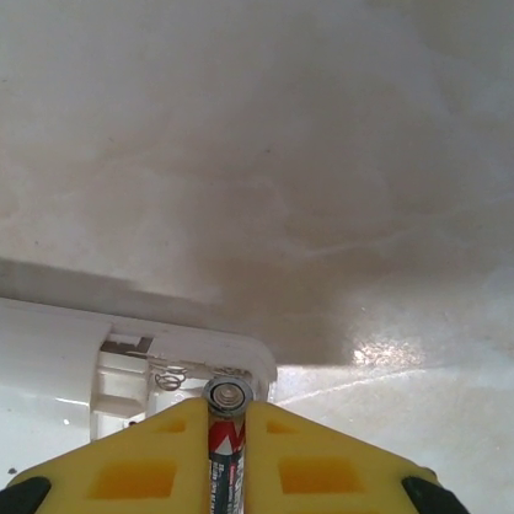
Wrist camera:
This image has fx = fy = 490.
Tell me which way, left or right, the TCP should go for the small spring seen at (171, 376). left
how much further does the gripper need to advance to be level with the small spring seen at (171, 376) roughly 0.6cm
